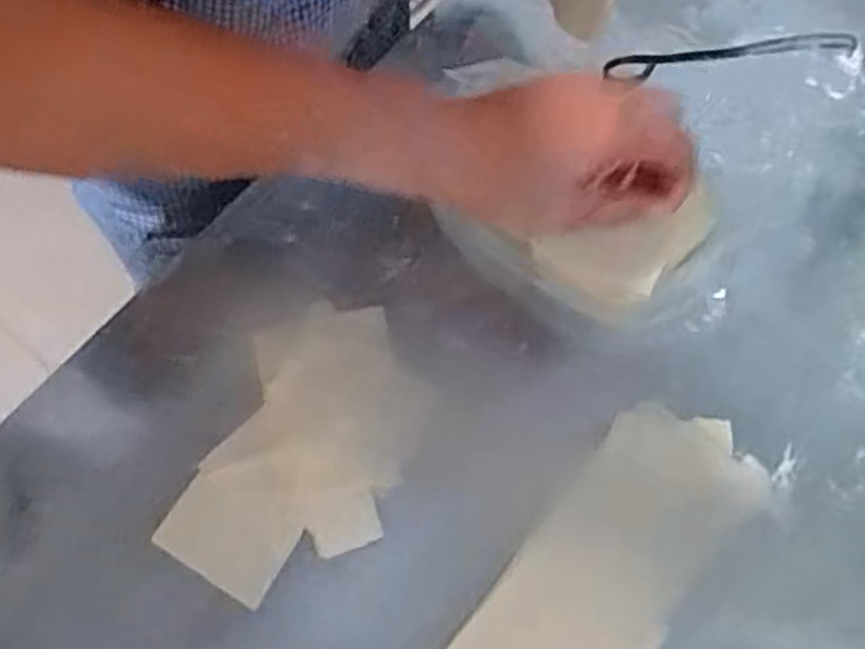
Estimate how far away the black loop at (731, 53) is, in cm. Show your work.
Edge pixels: (603, 71), (858, 41)
Physical size ~ 18.6 cm
Size in pixels = sqrt((858 - 603)**2 + (71 - 41)**2) = 257 px
Focal length ~ 860 px
Distance = focal length * physical size / size in pixels = 860 * 18.6 / 257 = 62.2 cm
